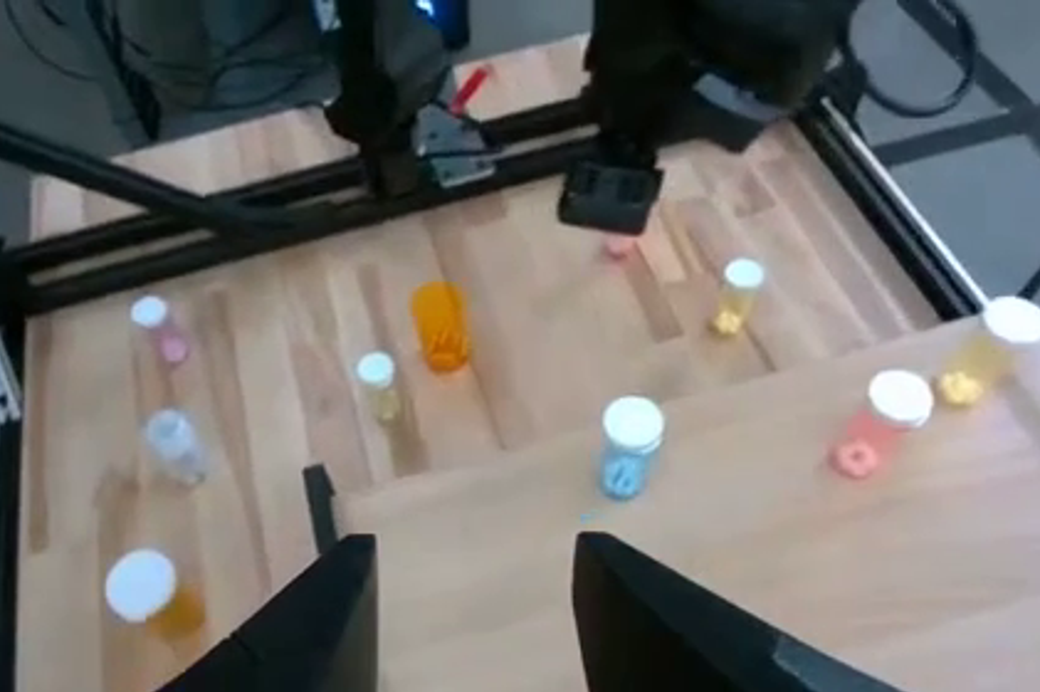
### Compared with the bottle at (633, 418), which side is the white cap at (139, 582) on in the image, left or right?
Left

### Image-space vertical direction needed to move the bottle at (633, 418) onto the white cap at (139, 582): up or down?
Down

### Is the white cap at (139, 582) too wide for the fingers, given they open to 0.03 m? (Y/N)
Y

